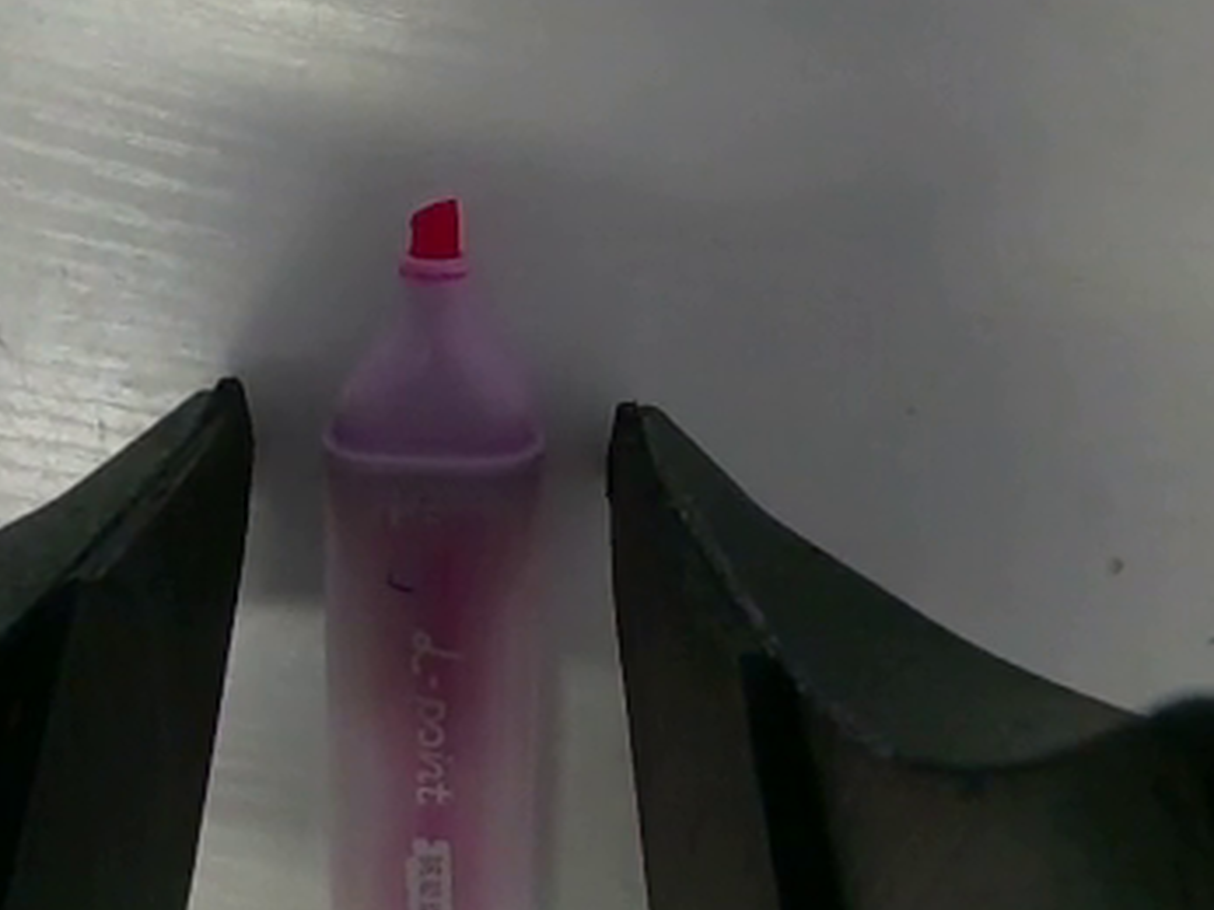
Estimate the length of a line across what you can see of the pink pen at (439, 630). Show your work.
Real size ≈ 2.3 cm
Edge pixels: (330, 630), (540, 630)
Size in the image = 540 - 330 = 210 px
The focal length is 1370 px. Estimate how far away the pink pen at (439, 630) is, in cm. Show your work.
Distance from the camera = focal length × real size / size in the image = 1370 × 2.3 / 210 = 15.0 cm
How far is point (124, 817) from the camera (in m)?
0.096
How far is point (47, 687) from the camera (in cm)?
7.9
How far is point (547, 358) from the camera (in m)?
0.151
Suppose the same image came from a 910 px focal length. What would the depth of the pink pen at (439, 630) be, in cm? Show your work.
Distance from the camera = focal length × real size / size in the image = 910 × 2.3 / 210 = 10.0 cm
